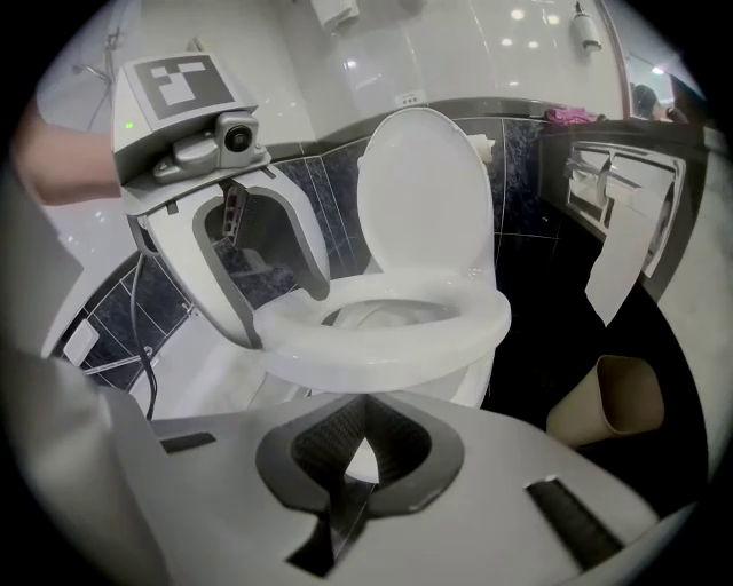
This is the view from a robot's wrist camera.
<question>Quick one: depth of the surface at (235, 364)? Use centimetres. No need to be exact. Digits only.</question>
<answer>45</answer>
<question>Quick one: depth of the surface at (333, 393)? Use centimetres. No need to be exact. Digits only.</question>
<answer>10</answer>
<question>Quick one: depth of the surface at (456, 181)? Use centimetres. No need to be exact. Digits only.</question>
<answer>34</answer>
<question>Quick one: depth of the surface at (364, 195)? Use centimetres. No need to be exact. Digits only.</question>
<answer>45</answer>
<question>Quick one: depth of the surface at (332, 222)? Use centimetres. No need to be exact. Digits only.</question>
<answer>75</answer>
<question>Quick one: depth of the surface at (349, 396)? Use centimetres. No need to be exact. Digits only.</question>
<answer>9</answer>
